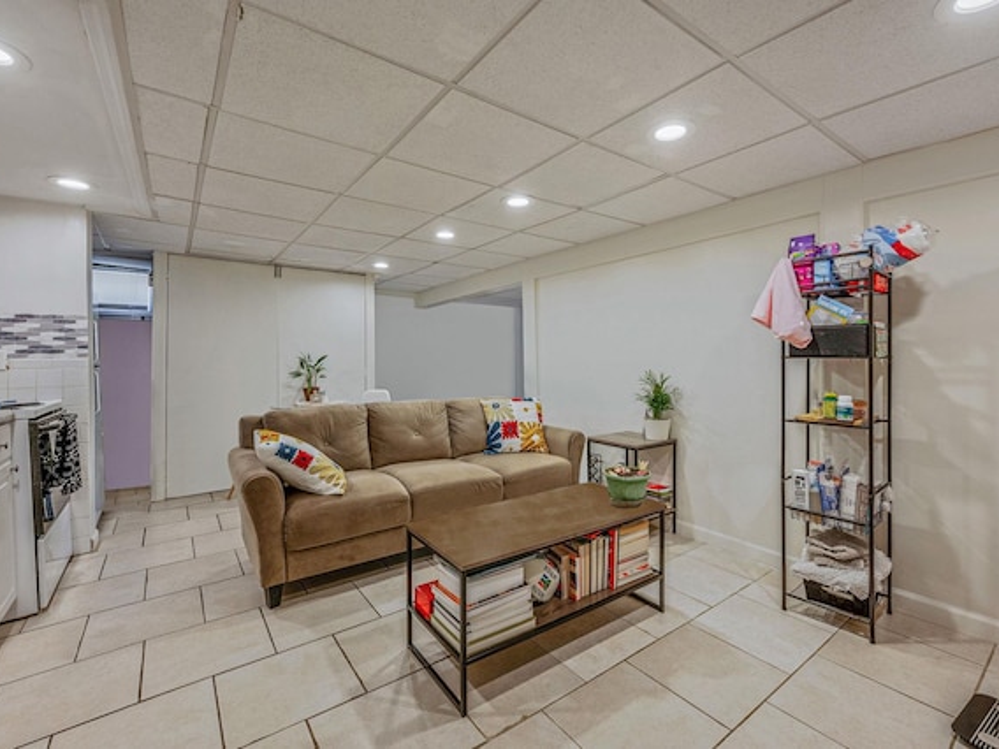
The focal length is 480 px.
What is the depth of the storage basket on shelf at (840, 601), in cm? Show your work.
Opposite edges: (804, 588), (868, 610)
True span ≈ 33.6 cm
Apparent span = √((868 − 804)² + (610 − 588)²) = 68 px
Depth = focal length × true span / apparent span = 480 × 33.6 / 68 = 237.2 cm
